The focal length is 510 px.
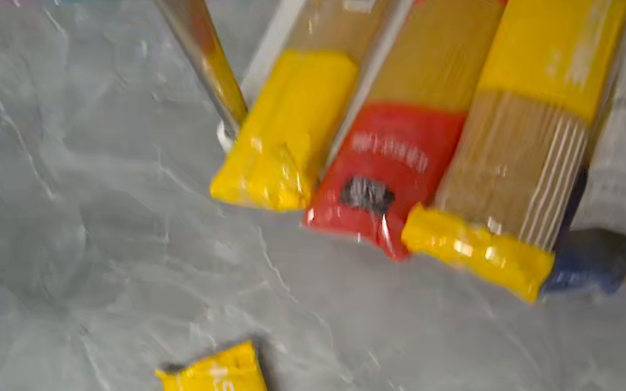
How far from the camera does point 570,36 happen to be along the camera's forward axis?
393 millimetres

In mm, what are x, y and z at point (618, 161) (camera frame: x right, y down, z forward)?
(184, -16, 349)

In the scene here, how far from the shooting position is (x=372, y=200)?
36.2cm

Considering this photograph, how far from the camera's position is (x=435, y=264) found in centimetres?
44.0

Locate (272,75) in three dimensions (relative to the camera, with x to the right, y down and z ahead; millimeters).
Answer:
(-36, -90, 438)

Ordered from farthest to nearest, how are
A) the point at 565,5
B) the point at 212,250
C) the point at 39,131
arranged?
the point at 39,131 → the point at 212,250 → the point at 565,5

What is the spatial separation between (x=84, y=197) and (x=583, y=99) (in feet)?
1.515

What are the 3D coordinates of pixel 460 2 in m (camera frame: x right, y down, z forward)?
(0.107, -0.133, 0.431)

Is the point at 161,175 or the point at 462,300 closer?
the point at 462,300

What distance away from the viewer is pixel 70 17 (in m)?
0.687

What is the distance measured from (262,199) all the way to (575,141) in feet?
0.682

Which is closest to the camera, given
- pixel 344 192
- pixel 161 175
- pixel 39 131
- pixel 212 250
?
pixel 344 192

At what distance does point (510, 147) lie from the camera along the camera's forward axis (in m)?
0.363

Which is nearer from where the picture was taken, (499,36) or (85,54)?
(499,36)

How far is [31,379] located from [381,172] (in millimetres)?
376

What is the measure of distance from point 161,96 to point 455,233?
382 mm

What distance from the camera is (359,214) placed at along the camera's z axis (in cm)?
36.2

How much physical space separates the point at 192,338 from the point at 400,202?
21.9cm

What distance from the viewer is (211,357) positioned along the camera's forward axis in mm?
404

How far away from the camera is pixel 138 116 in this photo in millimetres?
580

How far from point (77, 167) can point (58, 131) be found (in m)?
0.066

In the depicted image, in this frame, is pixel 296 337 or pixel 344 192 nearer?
pixel 344 192

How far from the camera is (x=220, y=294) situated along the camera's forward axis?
1.511 feet
